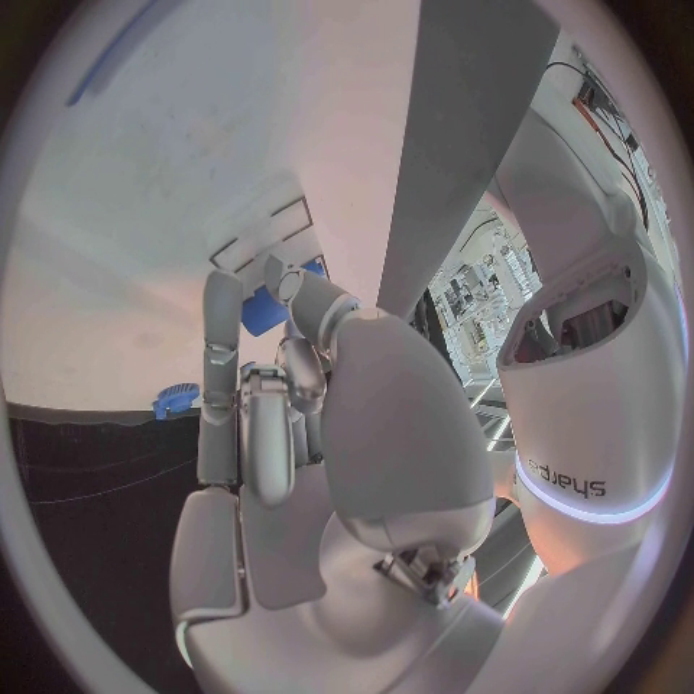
straight-line distance pixel (470,275) to pixel (440,190) (cm) ... 330.5
depth at pixel (446,211) (cm) ... 16.2
pixel (470,275) range from camera (cm) ... 263.1
distance from camera to pixel (440,190) (cm) ... 13.2
line length pixel (240,223) to pixel (258,206) (cm) ... 1.1
depth difference (pixel (470,153) farther than pixel (258,206)) (cm) ... 2.3
front-most of pixel (240,223), pixel (460,198) ... pixel (240,223)
